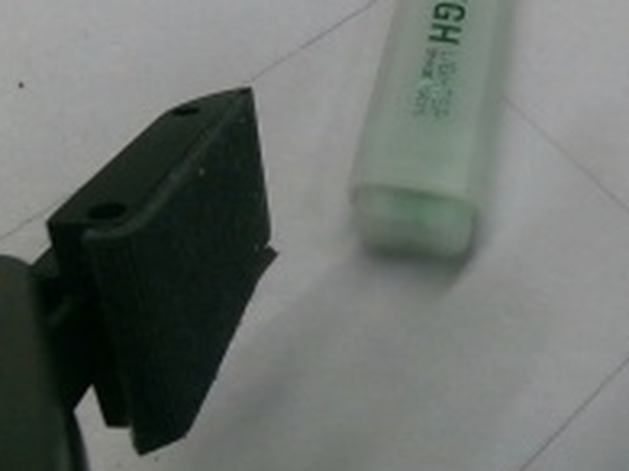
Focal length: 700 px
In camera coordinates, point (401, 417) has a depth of 12.0 cm.
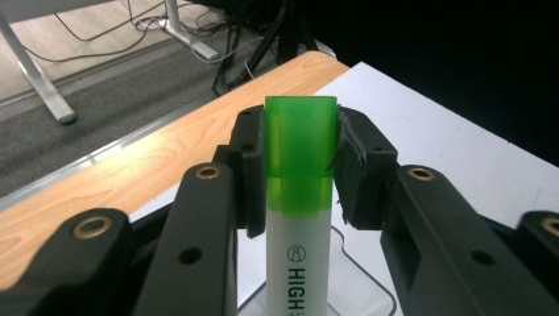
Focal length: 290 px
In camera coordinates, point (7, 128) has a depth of 109.4 cm.
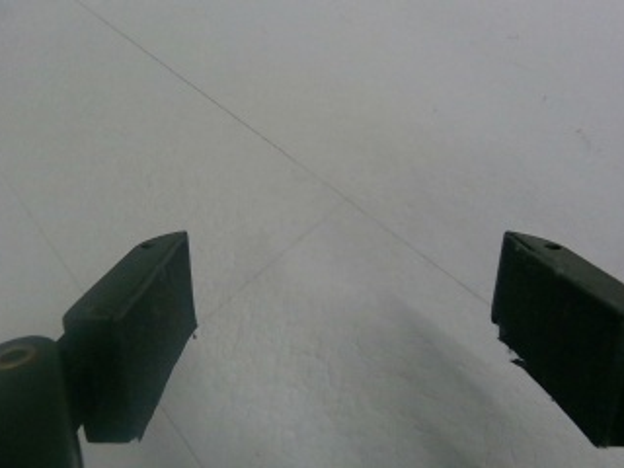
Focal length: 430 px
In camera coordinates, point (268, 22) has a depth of 23.4 cm.
